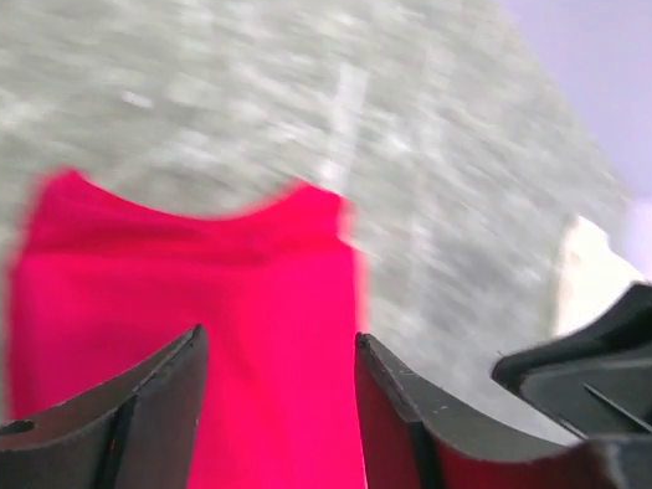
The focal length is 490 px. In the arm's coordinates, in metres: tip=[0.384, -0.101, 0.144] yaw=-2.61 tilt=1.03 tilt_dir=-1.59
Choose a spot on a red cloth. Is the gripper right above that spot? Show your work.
Red cloth: at (114, 274)
Going straight down, the gripper lands at: (131, 307)
Error right in the image ~ -0.007 m
Error up in the image ~ 0.016 m
Image right, in the arm's axes = (cos(yaw), sin(yaw)) = (cos(-2.61), sin(-2.61)) = (-0.862, -0.507)
Image up, in the arm's axes = (-sin(yaw), cos(yaw)) = (0.507, -0.862)
Move = error right * image right + error up * image up = -0.007 * (-0.862, -0.507) + 0.016 * (0.507, -0.862) = (0.014, -0.010) m
New position = tip + move = (0.384, -0.101) + (0.014, -0.010) = (0.398, -0.111) m
Length of the move = sqrt(0.014**2 + (-0.010)**2) = 0.017 m
Lined up (within 0.02 m)? 0.017 < 0.02, so yes
